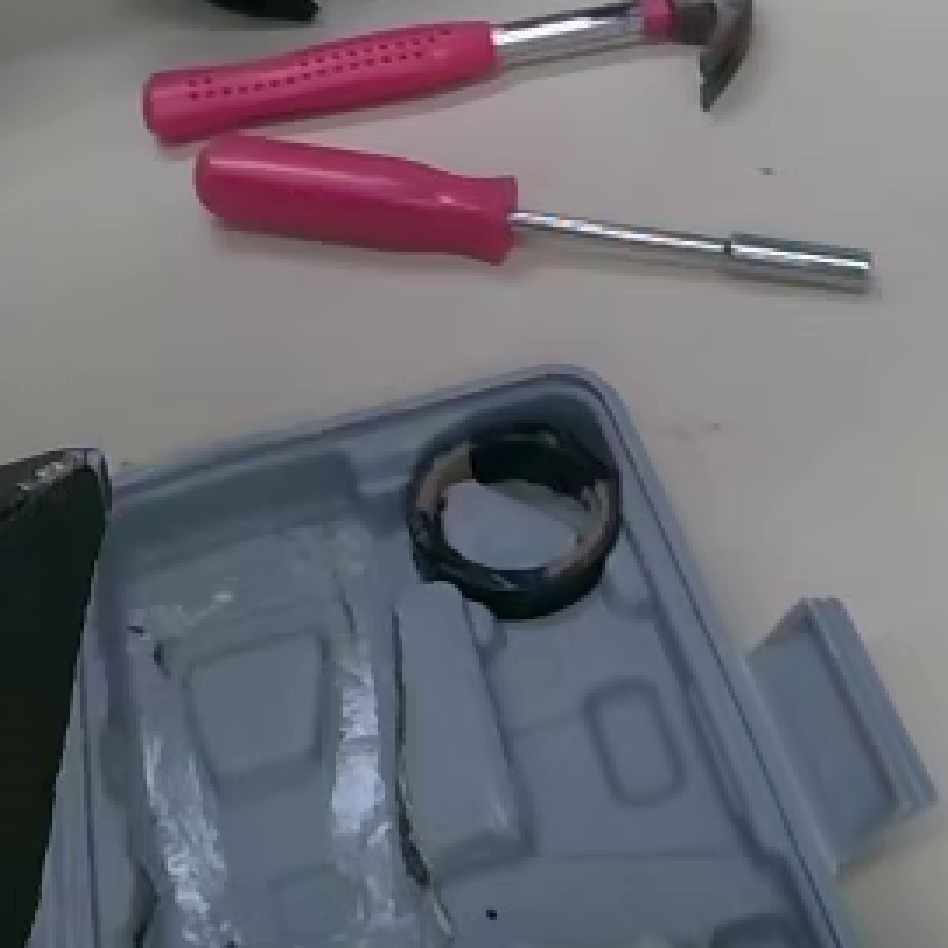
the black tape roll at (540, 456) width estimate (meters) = 0.04
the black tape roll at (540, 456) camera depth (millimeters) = 295
